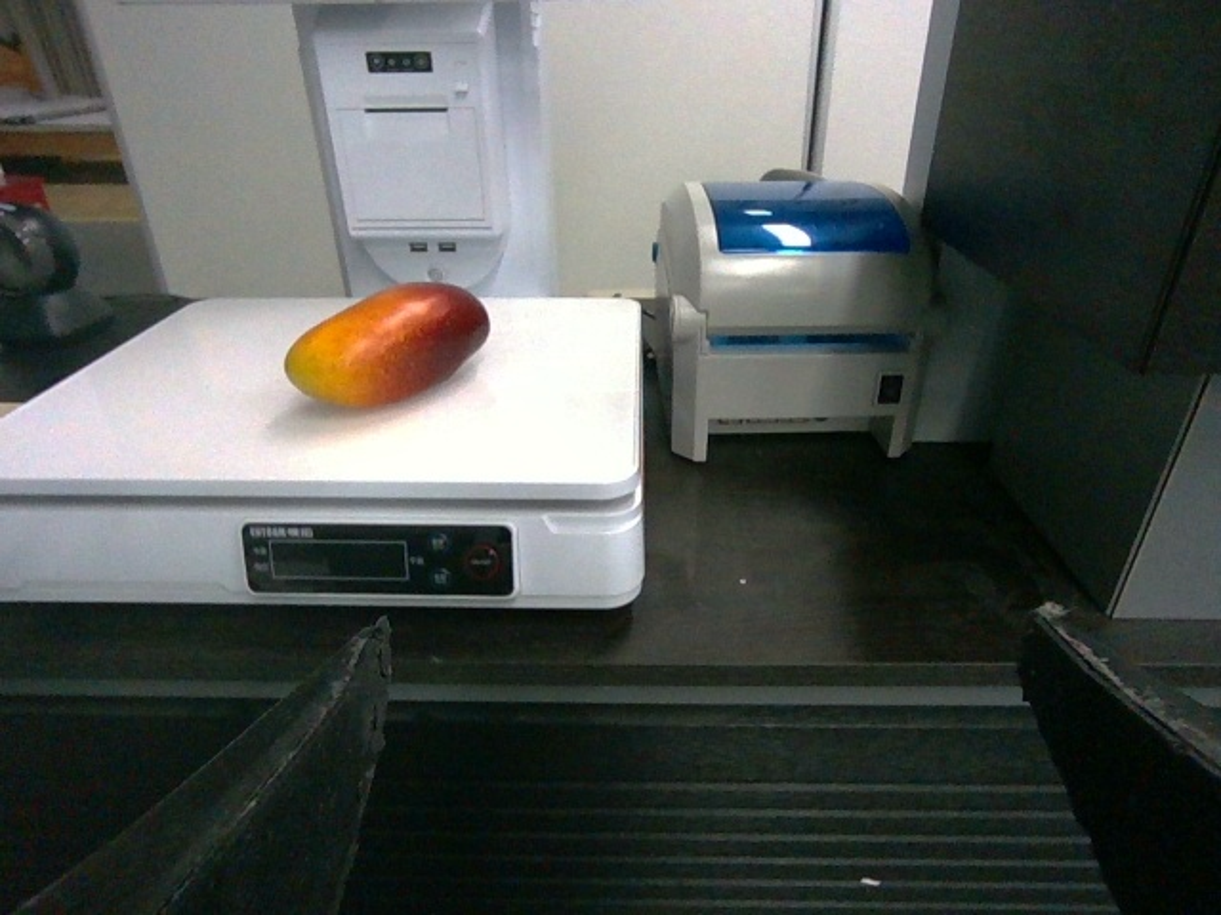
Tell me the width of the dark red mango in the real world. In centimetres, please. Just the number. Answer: 6
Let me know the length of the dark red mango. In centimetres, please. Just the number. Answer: 12
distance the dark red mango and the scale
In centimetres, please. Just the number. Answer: 9
